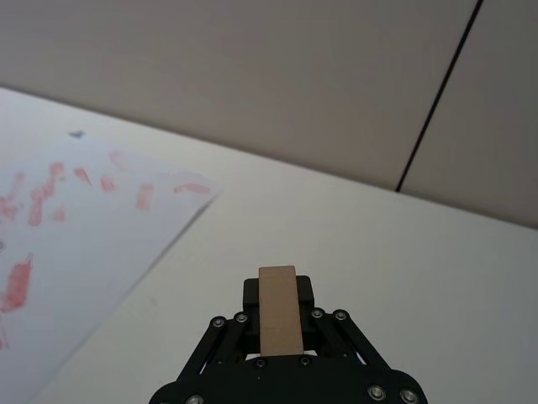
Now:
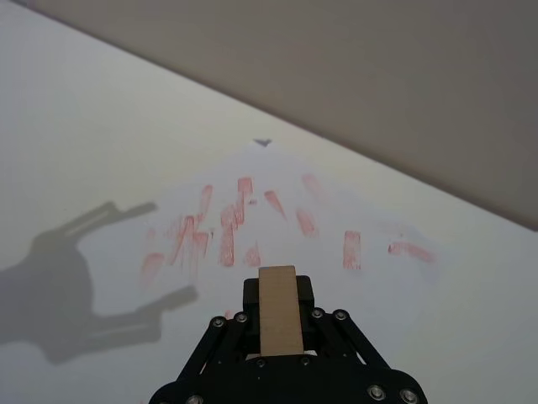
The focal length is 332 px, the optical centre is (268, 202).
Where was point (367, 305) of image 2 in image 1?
[151, 228]
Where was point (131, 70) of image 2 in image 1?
out of view
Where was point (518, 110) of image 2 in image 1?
[244, 77]
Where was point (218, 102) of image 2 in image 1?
[38, 109]
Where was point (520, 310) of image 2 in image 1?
[264, 210]
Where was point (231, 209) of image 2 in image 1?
[42, 186]
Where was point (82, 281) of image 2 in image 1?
out of view
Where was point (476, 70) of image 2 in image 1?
[210, 52]
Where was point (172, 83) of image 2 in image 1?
out of view
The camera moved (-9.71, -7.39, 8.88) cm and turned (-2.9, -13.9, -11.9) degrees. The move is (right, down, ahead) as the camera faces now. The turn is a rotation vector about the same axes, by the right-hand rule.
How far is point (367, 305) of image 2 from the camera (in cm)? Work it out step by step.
Same point in image 1: (151, 228)
Lens distortion: small
Without the rotation = (151, 228) rotated by (2.9, 13.9, 11.9) degrees = (235, 195)
Shift in x = 235 - 367 = -132 px
Pixels from centre = 235 - 268 = -33 px
Depth = (focal length * move right - pixels from centre * move ahead) / shift = (332 * (-9.71) - (-33) * 8.88) / (-132) = (-3223.72 - (-293.04)) / (-132) = -2930.68 / (-132) = 22.2 cm
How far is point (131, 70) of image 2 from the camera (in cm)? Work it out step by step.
Same point in image 1: out of view, so can't triangulate
Depth: about 41.5 cm
